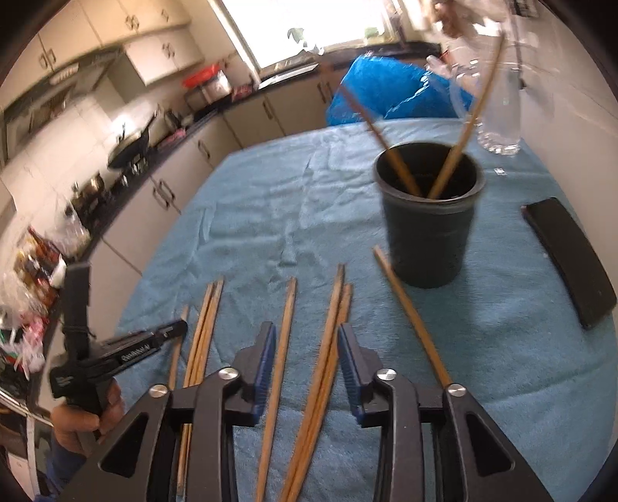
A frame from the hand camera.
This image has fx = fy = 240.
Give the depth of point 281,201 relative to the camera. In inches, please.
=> 13.4
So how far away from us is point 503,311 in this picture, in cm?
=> 14.5
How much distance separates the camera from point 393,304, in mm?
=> 193
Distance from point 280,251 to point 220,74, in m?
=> 1.649
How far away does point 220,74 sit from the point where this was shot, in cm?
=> 114.2
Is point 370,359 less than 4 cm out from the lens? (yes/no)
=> No
